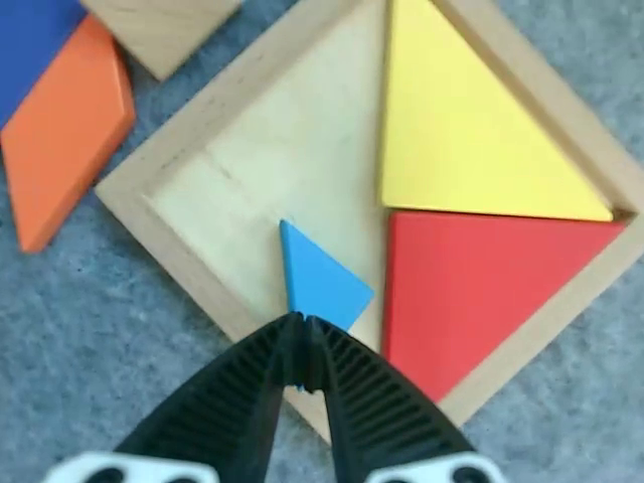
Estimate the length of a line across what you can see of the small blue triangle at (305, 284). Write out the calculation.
Physical size ≈ 1.8 cm
Edges: (288, 307), (329, 256)
Size in pixels = sqrt((329 - 288)^2 + (307 - 256)^2) = 65 px
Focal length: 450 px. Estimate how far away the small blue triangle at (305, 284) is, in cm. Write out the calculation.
Distance = focal length * physical size / size in pixels = 450 * 1.8 / 65 = 12.5 cm
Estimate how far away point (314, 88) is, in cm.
13.4
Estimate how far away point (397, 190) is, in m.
0.128
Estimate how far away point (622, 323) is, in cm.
14.1
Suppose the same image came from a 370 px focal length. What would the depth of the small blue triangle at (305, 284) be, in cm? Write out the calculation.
Distance = focal length * physical size / size in pixels = 370 * 1.8 / 65 = 10.2 cm
